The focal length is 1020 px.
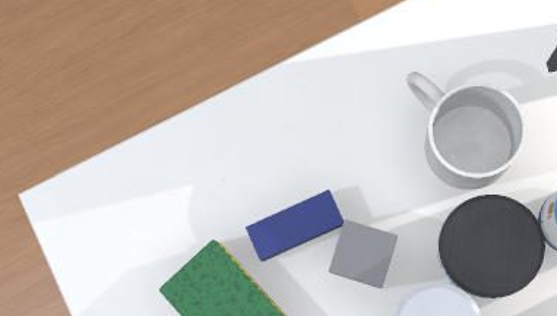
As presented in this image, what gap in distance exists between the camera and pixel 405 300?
0.75 m

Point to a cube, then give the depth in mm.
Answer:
(363,253), 833 mm

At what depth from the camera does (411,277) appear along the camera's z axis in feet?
2.86

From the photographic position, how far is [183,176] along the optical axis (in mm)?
905

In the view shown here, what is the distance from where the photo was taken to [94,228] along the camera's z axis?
2.974 ft

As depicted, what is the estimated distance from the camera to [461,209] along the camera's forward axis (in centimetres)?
84.0

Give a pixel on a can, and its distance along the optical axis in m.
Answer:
(490, 246), 0.833 m

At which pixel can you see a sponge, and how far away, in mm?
[225,307], 853 mm
